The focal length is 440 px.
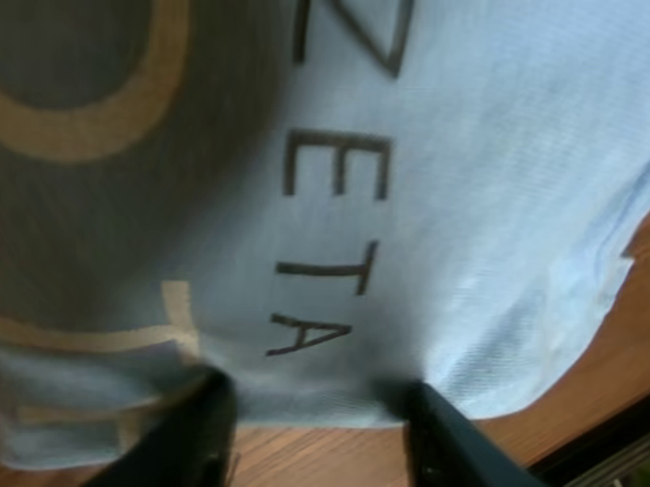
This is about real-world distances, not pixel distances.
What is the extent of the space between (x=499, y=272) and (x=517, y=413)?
166 mm

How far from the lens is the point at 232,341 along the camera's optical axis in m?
0.094

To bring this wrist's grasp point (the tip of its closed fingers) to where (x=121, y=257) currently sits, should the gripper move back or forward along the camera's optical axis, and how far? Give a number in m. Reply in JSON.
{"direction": "back", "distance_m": 0.018}

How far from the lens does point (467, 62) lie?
82 mm

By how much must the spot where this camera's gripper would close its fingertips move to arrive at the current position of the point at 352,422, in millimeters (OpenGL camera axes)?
(9, -13, -21)

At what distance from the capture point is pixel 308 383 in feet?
0.353

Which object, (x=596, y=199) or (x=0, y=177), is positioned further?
(x=596, y=199)

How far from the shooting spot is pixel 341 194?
0.084m

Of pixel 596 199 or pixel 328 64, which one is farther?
pixel 596 199

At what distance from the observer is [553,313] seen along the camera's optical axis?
14.2 cm

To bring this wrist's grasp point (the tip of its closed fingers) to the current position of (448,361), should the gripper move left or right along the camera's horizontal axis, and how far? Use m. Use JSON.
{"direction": "right", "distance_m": 0.034}

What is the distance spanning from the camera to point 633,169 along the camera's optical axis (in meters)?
0.127

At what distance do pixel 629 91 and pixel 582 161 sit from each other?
0.064 ft

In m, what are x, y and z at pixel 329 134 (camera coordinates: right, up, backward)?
(0.001, 0.019, -0.077)

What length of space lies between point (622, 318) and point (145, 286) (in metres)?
0.246

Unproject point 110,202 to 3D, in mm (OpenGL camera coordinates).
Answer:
(-35, 7, -72)

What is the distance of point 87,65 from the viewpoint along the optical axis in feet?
0.202

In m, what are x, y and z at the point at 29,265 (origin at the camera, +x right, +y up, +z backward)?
(-0.051, -0.004, -0.076)

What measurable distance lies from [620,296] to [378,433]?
0.456 ft

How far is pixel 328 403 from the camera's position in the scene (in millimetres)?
111

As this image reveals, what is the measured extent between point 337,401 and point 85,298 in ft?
0.211

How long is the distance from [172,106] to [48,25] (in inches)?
0.74

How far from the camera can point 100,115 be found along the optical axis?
0.214ft

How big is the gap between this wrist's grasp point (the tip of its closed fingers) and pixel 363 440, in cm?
11.0

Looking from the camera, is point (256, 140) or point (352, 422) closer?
point (256, 140)
